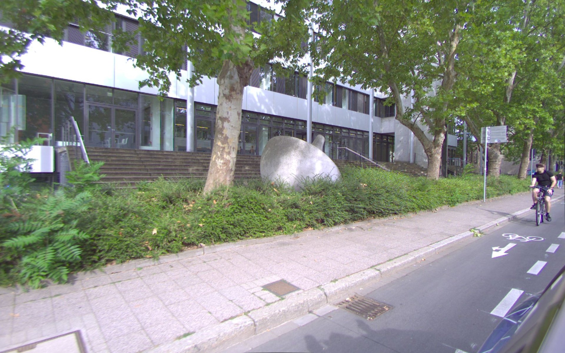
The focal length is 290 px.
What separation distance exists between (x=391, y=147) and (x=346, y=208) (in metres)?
29.5

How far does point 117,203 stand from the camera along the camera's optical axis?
4.19 metres

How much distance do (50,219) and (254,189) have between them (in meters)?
3.24

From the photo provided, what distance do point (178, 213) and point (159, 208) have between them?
0.59m

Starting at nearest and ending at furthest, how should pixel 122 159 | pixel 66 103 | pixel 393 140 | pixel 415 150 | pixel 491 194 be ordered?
pixel 122 159, pixel 491 194, pixel 66 103, pixel 415 150, pixel 393 140

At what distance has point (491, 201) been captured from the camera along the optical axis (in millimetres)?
13832

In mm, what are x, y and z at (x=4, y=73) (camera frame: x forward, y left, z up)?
(4797, 4503, 1566)

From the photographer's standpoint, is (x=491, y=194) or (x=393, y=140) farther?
(x=393, y=140)

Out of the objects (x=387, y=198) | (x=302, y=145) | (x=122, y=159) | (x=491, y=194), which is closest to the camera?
(x=302, y=145)

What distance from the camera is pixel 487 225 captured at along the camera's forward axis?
7.90 m

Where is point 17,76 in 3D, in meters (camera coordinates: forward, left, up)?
(5.02, 4.49, 1.61)

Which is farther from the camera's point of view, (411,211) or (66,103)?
(66,103)

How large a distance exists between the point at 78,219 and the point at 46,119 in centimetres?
2114

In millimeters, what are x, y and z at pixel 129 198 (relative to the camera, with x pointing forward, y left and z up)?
(4991, 2543, -416)

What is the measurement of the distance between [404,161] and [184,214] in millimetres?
26269

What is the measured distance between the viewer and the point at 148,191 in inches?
222

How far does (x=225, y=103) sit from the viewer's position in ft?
17.6

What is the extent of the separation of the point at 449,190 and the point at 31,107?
25.0 meters

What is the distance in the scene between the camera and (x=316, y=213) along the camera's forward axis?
6442 millimetres

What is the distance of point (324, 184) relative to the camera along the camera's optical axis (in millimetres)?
6744

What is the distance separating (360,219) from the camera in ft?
24.9

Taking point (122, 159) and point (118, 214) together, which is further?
point (122, 159)

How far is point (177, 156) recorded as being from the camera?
12679mm
